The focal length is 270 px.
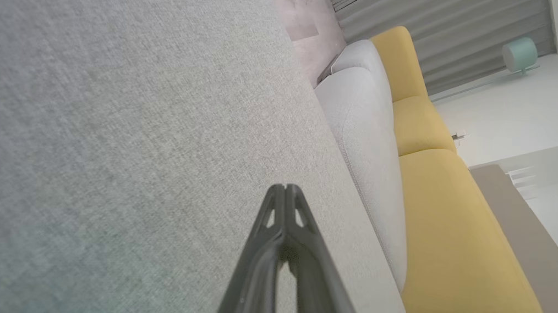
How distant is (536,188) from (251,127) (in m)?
2.168

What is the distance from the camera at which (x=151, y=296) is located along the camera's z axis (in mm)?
112

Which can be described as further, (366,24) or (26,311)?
(366,24)

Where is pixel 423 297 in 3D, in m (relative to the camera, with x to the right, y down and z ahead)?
(0.434, 0.426, 0.766)

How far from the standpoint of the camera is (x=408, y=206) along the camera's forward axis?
119.6 centimetres

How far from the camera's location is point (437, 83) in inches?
126.67

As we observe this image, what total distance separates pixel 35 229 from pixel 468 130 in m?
2.600

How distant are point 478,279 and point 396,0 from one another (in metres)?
3.165

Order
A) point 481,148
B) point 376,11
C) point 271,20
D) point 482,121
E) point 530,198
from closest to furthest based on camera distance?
1. point 271,20
2. point 530,198
3. point 481,148
4. point 482,121
5. point 376,11

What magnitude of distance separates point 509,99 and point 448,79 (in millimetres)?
976

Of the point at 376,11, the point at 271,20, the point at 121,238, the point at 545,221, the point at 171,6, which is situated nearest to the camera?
the point at 121,238

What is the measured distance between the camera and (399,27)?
2.513 meters

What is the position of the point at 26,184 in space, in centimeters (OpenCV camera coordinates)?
(-8.7, 1.0, 9.0)

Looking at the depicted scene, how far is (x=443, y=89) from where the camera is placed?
126.64 inches

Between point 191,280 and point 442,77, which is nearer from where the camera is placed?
point 191,280

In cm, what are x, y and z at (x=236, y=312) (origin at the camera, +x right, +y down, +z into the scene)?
(-0.9, 3.2, 5.4)

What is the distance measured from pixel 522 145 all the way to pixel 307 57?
1.484 meters

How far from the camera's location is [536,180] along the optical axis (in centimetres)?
159.6

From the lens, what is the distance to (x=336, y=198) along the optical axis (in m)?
0.326

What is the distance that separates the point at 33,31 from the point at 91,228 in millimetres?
81

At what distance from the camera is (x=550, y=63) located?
2581 mm

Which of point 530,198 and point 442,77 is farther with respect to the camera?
point 442,77

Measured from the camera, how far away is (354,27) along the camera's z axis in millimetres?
3266
